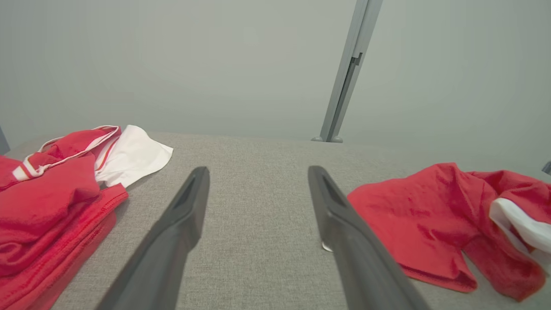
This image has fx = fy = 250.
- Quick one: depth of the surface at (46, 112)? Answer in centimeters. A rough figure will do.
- About 65 cm
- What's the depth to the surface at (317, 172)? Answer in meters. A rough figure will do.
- About 0.10 m
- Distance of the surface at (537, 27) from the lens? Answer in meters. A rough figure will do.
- About 0.72 m
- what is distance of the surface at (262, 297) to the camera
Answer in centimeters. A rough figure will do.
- About 21 cm
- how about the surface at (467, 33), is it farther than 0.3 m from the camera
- Yes
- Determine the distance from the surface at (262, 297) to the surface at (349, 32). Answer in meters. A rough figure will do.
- About 0.67 m
